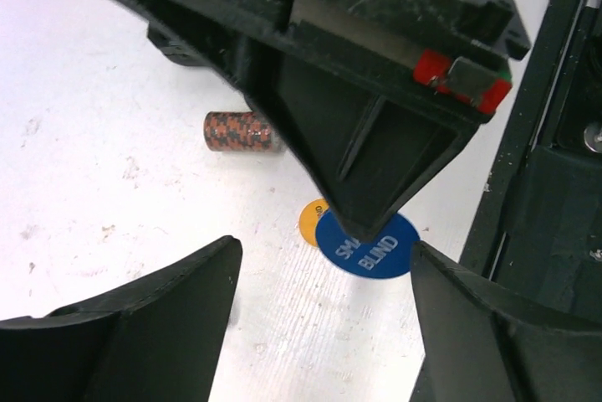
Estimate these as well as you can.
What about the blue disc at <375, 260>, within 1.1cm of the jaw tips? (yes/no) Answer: No
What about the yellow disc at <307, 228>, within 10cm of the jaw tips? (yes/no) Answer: No
